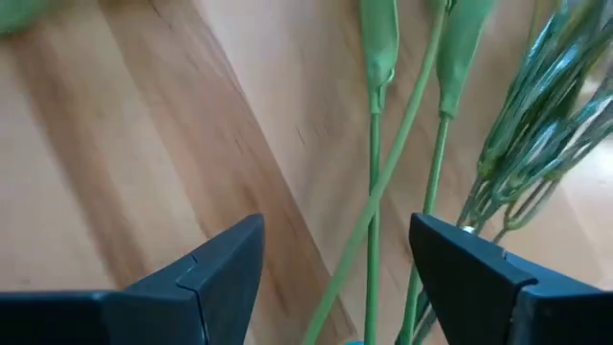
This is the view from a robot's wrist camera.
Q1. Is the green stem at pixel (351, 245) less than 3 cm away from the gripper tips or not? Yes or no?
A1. no

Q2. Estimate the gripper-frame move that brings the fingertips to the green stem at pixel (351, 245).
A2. right: 0.9 cm, then down: 3.1 cm, then forward: 3.6 cm

